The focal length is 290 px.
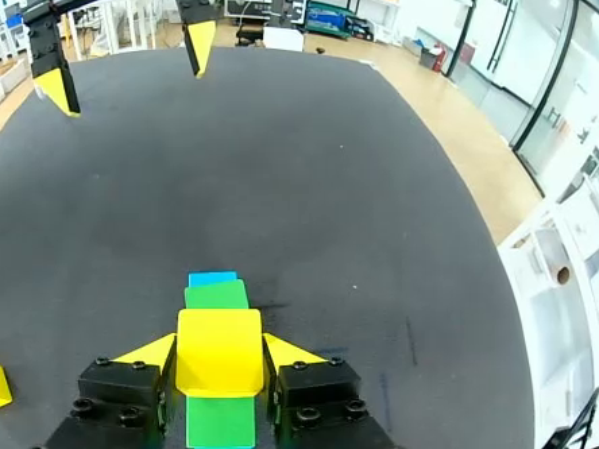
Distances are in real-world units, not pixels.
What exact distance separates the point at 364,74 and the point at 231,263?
1.523ft

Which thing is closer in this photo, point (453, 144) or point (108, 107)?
point (108, 107)

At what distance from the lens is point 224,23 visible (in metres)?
2.761

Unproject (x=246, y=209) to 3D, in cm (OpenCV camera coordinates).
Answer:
(-4.5, -1.3, 23.7)

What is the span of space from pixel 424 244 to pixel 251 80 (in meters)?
0.320

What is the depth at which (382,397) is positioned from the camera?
17.0 centimetres

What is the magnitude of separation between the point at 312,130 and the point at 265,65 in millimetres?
193

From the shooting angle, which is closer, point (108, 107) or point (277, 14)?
point (108, 107)

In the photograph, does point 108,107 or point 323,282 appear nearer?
point 323,282

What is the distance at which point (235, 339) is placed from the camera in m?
0.089

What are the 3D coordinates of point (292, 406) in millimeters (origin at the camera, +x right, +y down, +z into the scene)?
(1, 49, 67)

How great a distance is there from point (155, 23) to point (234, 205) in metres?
3.234

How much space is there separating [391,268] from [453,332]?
0.275 feet

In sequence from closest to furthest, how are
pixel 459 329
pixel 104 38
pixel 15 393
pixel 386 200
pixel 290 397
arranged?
pixel 290 397, pixel 15 393, pixel 459 329, pixel 386 200, pixel 104 38

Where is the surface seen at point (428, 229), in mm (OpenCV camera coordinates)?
(135, 4, 275)

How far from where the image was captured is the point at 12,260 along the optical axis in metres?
0.149

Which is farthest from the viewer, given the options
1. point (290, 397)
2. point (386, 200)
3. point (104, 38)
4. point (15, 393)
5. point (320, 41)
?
point (320, 41)

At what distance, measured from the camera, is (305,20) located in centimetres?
295.4

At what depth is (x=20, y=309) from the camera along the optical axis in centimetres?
13.2

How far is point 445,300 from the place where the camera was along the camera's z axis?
0.753 ft

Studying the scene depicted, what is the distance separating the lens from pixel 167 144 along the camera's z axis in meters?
0.266

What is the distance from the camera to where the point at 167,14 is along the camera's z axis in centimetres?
256.3

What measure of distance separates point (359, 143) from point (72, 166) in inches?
12.87
